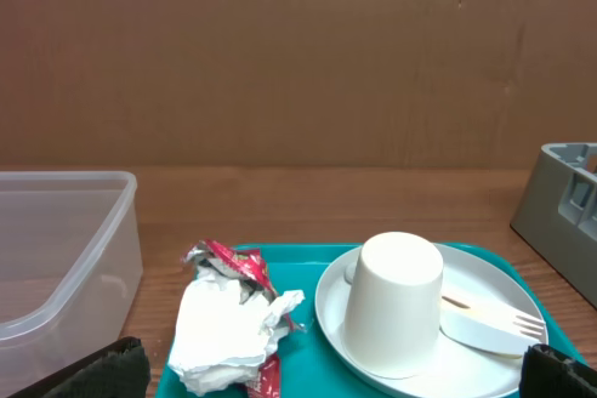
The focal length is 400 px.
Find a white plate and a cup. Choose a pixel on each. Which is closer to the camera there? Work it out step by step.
White plate: at (471, 376), depth ≈ 28.4 cm
Cup: at (392, 308), depth ≈ 25.5 cm
Depths: 25.5 < 28.4
Closer to the camera: cup
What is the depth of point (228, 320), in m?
0.25
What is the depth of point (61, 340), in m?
0.21
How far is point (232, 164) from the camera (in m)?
0.61
